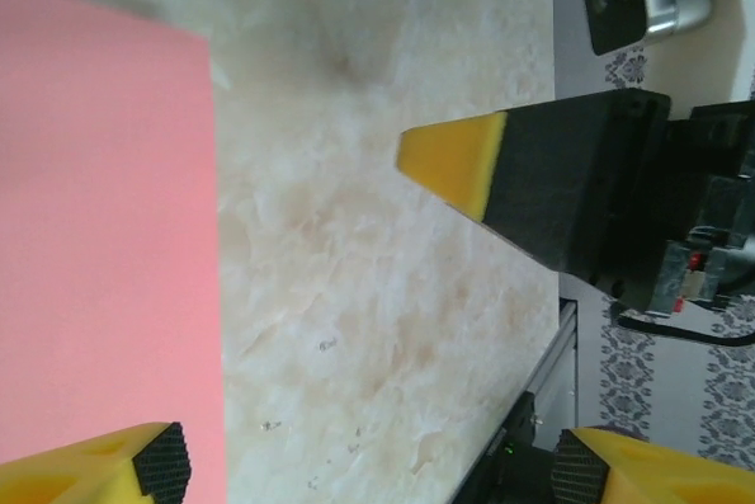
Question: fingertips to the pink paper seen at (94,326), forward component along the tool axis only? Round it. Reply in plain English.
Answer: Along the gripper's pointing direction, the pink paper seen at (94,326) lies ahead of the fingertips by 3 inches.

Question: To center the gripper on the pink paper seen at (94,326), go left or right? Reply in plain English.
Answer: For alignment with the pink paper seen at (94,326), the direction of travel is left.

